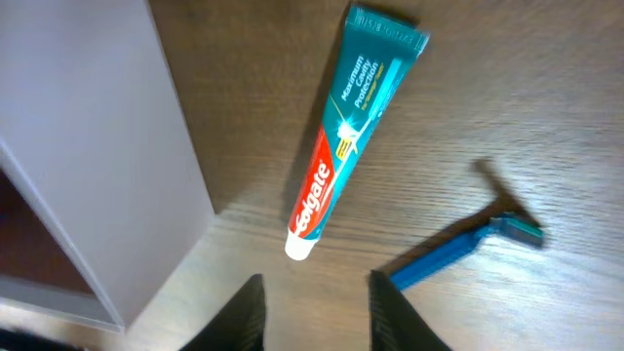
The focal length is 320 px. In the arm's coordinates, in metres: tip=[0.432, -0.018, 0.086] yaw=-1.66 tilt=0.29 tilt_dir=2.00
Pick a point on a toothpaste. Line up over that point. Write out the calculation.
Toothpaste: at (346, 146)
Where the gripper would land: (351, 158)
Gap right in the picture ≈ -0.003 m
Gap up in the picture ≈ 0.007 m
Picture right, in the arm's axes = (cos(yaw), sin(yaw)) = (cos(-1.66), sin(-1.66)) = (-0.089, -0.996)
Picture up, in the arm's axes = (-sin(yaw), cos(yaw)) = (0.996, -0.089)
Move = gap right · picture right + gap up · picture up = -0.003 · (-0.089, -0.996) + 0.007 · (0.996, -0.089) = (0.007, 0.002) m
Target = tip + move = (0.432, -0.018) + (0.007, 0.002) = (0.439, -0.016) m
Distance to move = √(0.007² + 0.002²) = 0.007 m
Lined up already (within 0.02 m)? 0.007 < 0.02, so yes
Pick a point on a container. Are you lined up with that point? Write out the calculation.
Container: at (98, 146)
Where the gripper would land: (351, 158)
Gap right in the picture ≈ -0.104 m
Gap up in the picture ≈ 0.018 m
Picture right, in the arm's axes = (cos(yaw), sin(yaw)) = (cos(-1.66), sin(-1.66)) = (-0.089, -0.996)
Picture up, in the arm's axes = (-sin(yaw), cos(yaw)) = (0.996, -0.089)
Move = gap right · picture right + gap up · picture up = -0.104 · (-0.089, -0.996) + 0.018 · (0.996, -0.089) = (0.027, 0.102) m
Target = tip + move = (0.432, -0.018) + (0.027, 0.102) = (0.459, 0.084) m
Distance to move = √(0.027² + 0.102²) = 0.106 m
Lined up (within 0.02 m)? 0.106 ≥ 0.02, so no
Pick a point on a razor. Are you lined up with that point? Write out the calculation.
Razor: at (458, 248)
Where the gripper would land: (351, 158)
Gap right in the picture ≈ 0.065 m
Gap up in the picture ≈ -0.052 m
Picture right, in the arm's axes = (cos(yaw), sin(yaw)) = (cos(-1.66), sin(-1.66)) = (-0.089, -0.996)
Picture up, in the arm's axes = (-sin(yaw), cos(yaw)) = (0.996, -0.089)
Move = gap right · picture right + gap up · picture up = 0.065 · (-0.089, -0.996) + (-0.052) · (0.996, -0.089) = (-0.058, -0.060) m
Target = tip + move = (0.432, -0.018) + (-0.058, -0.060) = (0.374, -0.078) m
Distance to move = √((-0.058)² + (-0.060)²) = 0.083 m
Lined up (within 0.02 m)? 0.083 ≥ 0.02, so no
